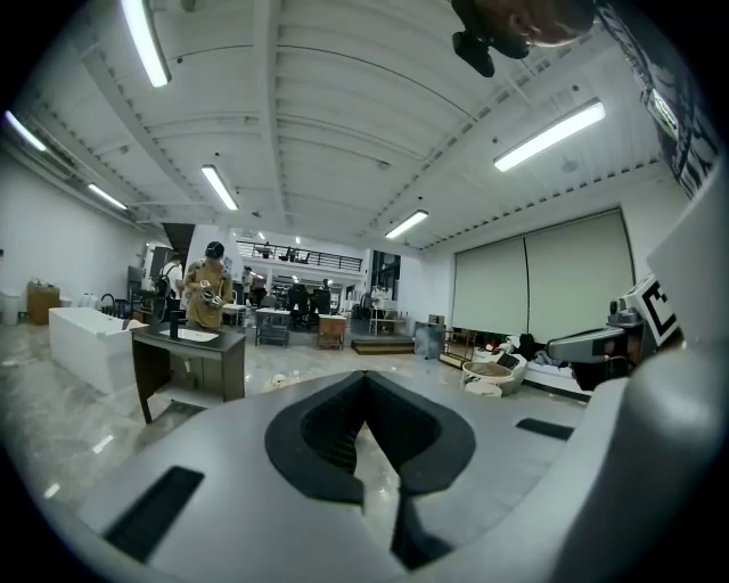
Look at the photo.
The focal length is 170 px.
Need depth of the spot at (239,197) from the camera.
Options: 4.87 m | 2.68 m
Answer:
2.68 m
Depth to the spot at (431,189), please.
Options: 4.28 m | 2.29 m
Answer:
2.29 m
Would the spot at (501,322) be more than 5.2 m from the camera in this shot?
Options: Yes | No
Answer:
No
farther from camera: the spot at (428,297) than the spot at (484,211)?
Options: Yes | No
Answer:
Yes
